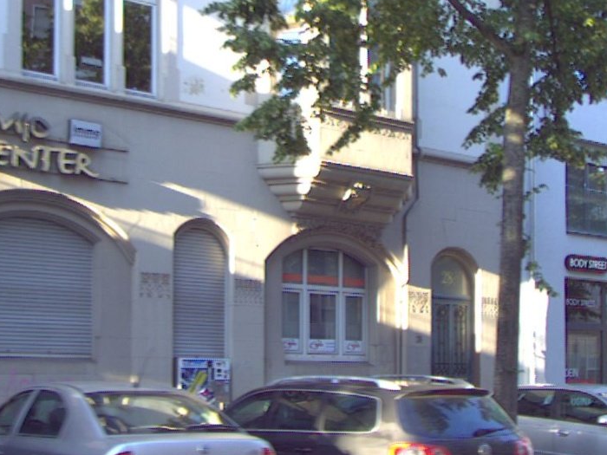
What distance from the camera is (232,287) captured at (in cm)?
1375

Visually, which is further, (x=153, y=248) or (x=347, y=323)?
(x=347, y=323)

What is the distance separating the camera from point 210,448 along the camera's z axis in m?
5.90

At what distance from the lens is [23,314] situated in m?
12.0

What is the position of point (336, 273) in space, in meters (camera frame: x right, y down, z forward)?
(0.58, 0.81, 15.71)

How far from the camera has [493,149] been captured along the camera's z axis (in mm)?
10712

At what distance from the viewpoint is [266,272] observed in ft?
47.3

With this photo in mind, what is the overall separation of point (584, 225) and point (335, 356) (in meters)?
7.36

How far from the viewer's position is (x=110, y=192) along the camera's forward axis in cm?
1267

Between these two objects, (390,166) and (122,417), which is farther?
(390,166)

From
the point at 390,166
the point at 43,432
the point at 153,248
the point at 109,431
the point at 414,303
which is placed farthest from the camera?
the point at 414,303

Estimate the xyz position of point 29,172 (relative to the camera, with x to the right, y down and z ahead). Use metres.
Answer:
(-3.89, -0.75, 11.92)

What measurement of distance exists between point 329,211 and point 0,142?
18.7ft

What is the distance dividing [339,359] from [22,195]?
6.28 meters

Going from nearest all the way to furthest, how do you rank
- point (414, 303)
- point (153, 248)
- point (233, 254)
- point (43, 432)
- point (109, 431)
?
point (109, 431) < point (43, 432) < point (153, 248) < point (233, 254) < point (414, 303)

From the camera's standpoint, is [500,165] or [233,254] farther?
[233,254]

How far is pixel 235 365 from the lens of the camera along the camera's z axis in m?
13.6

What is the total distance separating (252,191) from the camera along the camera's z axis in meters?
14.2

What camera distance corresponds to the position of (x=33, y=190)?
12.0 metres

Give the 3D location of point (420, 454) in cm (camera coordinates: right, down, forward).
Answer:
(92, 172, 670)

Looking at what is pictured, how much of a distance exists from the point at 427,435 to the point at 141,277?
6.94 meters

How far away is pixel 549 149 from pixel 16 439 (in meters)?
7.94

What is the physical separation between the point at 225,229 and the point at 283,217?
1.22 meters
